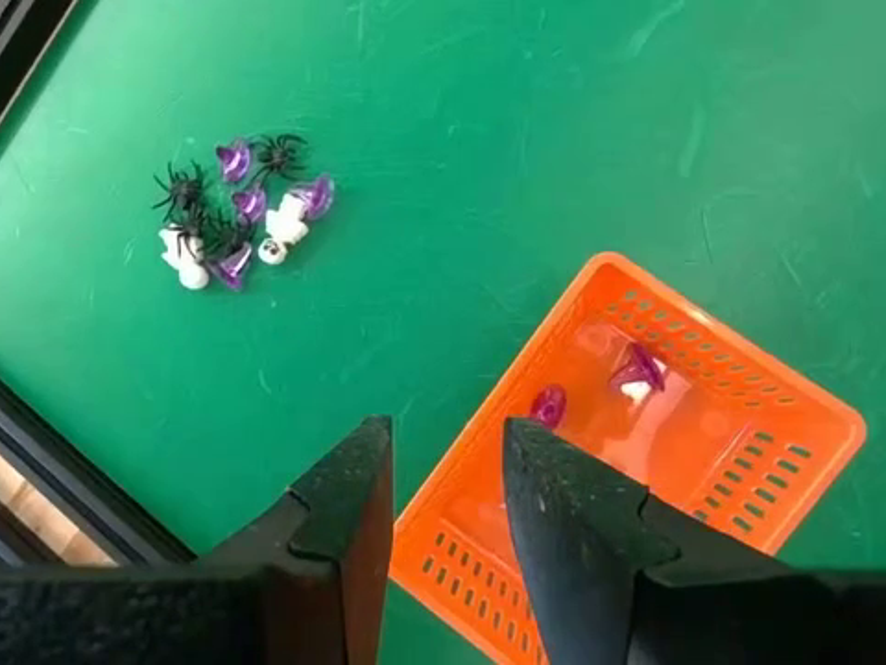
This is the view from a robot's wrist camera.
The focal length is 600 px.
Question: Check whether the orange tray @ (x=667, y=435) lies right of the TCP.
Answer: Yep

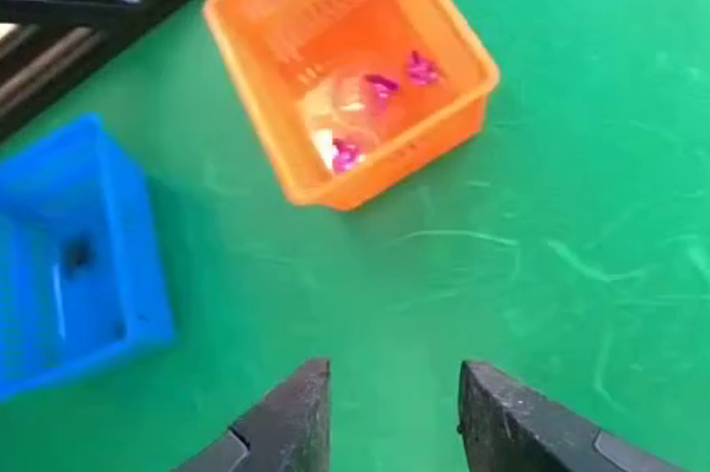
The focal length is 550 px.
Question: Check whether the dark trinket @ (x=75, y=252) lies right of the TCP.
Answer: Nope

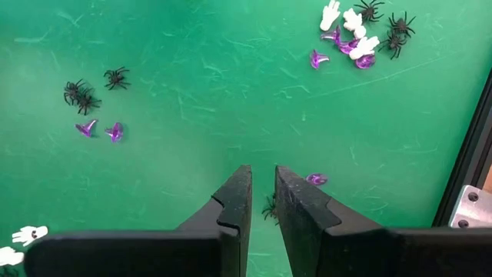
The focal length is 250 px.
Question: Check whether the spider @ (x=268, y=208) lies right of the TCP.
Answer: Yep

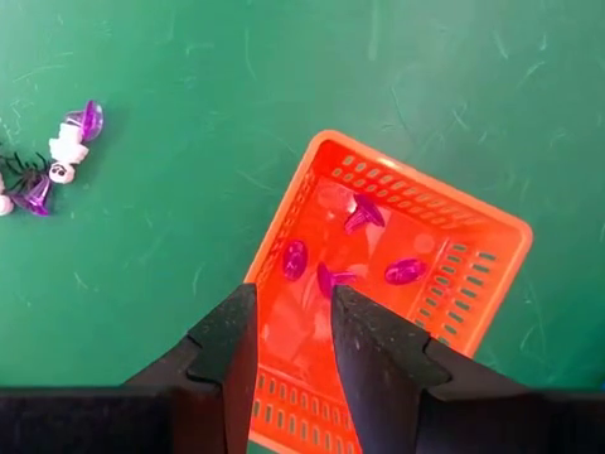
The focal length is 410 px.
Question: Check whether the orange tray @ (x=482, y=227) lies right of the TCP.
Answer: Yep

